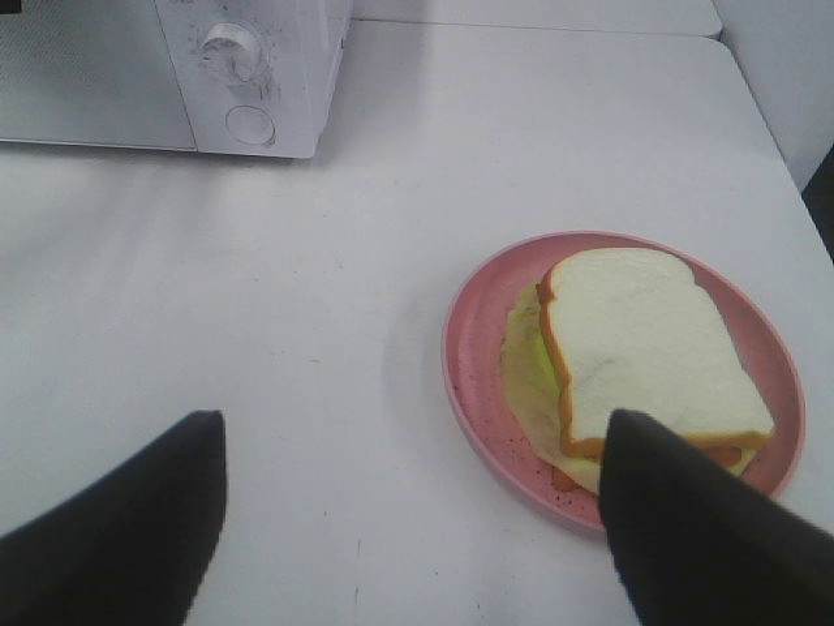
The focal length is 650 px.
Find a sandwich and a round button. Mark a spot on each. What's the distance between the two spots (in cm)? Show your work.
Sandwich: pixel (618, 329), depth ≈ 37.1 cm
Round button: pixel (250, 124), depth ≈ 49.3 cm
Offset in the image plane ≈ 28.1 cm
Depth offset = 49.3 − 37.1 = 12.2 cm
Distance = √(offset in the image plane² + depth offset²) = √(28.1² + 12.2²) = 30.6 cm
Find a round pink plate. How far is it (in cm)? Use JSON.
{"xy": [473, 333], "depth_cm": 42.1}
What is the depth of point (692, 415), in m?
0.339
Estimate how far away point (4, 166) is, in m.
0.526
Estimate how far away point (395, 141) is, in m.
0.560
